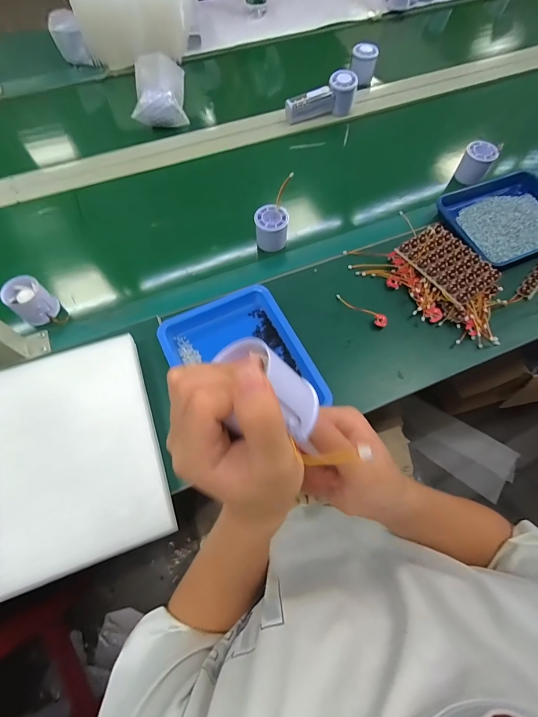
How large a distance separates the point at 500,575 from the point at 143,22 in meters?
1.186

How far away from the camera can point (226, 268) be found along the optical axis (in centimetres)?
56.9

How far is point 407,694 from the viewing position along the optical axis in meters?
0.165

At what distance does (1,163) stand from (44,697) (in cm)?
138.2

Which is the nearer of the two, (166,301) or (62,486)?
(62,486)

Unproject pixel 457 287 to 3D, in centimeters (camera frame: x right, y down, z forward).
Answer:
(27.6, -10.4, 48.2)

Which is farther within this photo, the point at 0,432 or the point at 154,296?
the point at 154,296

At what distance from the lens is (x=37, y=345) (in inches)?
18.93

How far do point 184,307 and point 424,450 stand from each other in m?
1.021

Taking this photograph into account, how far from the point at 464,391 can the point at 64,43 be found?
1288mm

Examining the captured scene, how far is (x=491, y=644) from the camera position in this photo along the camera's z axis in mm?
187

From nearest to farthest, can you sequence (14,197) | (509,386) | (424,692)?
(424,692) < (14,197) < (509,386)

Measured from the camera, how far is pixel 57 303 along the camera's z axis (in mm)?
518

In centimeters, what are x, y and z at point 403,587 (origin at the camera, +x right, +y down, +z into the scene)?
(9.9, 16.9, 24.2)

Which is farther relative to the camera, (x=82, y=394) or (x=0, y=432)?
(x=82, y=394)

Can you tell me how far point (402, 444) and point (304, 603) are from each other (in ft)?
1.738

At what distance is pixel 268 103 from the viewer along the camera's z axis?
1177mm

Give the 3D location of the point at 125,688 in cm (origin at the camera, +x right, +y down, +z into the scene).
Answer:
(-11.0, 25.3, 25.2)

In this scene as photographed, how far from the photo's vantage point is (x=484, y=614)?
207 mm

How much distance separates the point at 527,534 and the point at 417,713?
24.2 cm

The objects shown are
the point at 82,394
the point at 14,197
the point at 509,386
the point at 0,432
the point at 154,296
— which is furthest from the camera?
the point at 509,386

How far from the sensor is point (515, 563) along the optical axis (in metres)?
0.291

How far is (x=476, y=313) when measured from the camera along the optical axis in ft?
1.574
